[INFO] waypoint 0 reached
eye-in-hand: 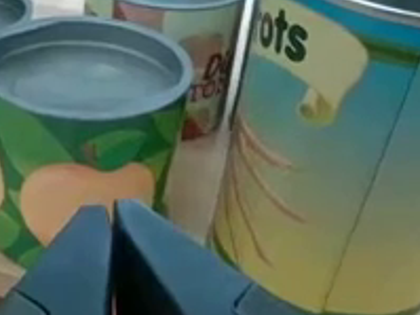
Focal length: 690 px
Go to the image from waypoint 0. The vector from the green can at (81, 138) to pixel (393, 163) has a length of 7 centimeters.
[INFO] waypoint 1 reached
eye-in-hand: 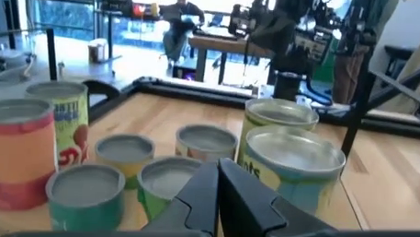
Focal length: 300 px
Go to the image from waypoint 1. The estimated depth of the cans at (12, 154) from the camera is 23 centimeters.
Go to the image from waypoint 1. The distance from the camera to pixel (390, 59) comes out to 397 centimeters.
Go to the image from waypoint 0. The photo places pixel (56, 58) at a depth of 22 centimeters.
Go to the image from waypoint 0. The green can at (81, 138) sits 18 centimeters from the camera.
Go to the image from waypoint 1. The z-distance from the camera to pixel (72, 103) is 30 centimeters.
